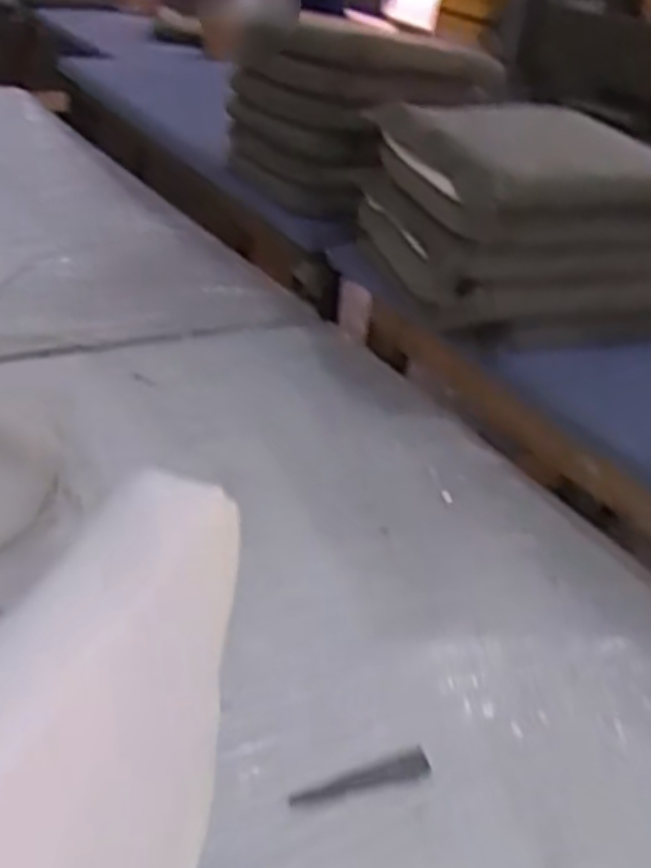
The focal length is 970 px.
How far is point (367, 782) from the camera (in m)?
0.961
